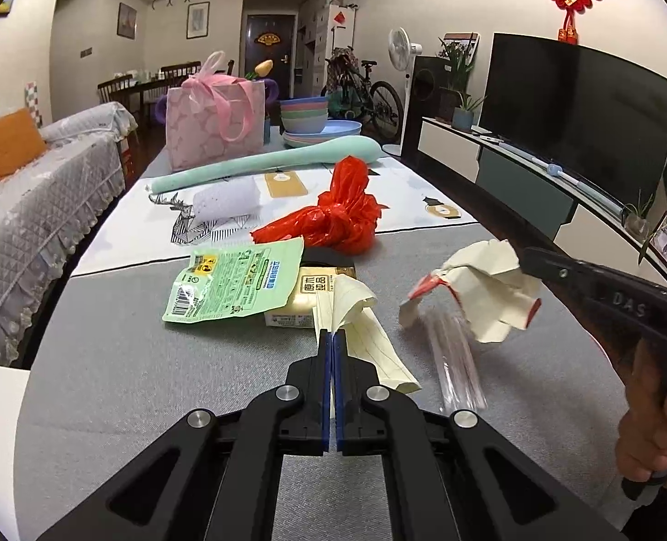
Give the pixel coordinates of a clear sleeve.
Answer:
[456, 361]

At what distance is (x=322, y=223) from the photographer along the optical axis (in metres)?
0.280

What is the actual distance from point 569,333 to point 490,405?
0.164 meters

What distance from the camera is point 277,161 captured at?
500mm

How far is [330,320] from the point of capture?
0.477 feet

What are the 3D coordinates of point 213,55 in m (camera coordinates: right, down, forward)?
(-0.216, -0.384, 0.363)

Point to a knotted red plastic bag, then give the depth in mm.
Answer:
[337,215], 278 mm

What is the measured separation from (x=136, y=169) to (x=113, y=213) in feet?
6.099

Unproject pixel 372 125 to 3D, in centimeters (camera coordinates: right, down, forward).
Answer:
(42.8, -156.7, 275.9)

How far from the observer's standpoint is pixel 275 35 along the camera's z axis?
4234mm

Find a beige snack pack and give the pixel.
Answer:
[314,289]

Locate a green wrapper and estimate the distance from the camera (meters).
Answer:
[237, 284], 0.233 meters

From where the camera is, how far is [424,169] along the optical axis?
1842 mm

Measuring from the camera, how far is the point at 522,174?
3.385ft

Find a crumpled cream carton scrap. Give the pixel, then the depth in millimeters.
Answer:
(484, 284), 176 millimeters

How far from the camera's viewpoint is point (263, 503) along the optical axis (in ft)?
0.134

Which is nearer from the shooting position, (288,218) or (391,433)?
(391,433)

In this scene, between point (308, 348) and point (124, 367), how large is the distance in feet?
0.514

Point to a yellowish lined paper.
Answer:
(360, 321)

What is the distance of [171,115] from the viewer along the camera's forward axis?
43.3 centimetres

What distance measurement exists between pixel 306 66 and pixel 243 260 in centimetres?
531.9

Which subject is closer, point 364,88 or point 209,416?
point 209,416

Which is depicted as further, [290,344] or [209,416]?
[290,344]
